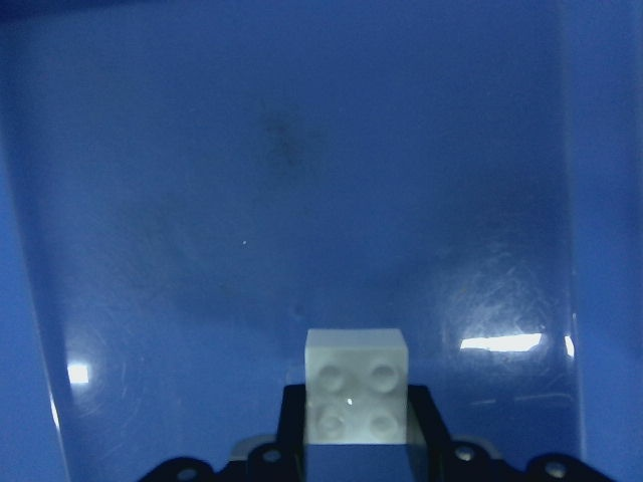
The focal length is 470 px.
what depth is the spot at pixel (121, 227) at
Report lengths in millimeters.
187 mm
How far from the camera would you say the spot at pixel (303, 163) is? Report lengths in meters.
0.181 m
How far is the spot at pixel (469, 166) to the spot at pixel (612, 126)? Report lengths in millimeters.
50 mm
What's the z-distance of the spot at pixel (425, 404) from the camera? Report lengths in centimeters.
13.6 cm
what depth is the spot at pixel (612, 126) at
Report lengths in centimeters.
16.5 cm
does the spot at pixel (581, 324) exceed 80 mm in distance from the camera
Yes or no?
yes
